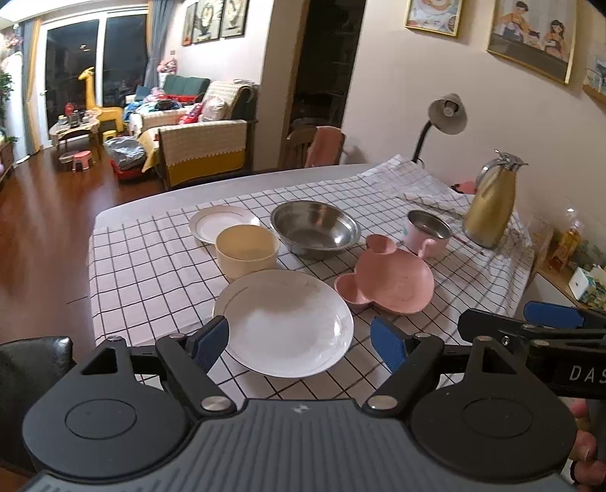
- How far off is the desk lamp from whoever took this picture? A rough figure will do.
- From the lens, the desk lamp is about 32 in away.
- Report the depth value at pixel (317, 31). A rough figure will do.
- Measured from the camera, pixel (317, 31) is 99 in away.
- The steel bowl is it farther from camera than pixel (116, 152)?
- no
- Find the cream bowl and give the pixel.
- (247, 250)
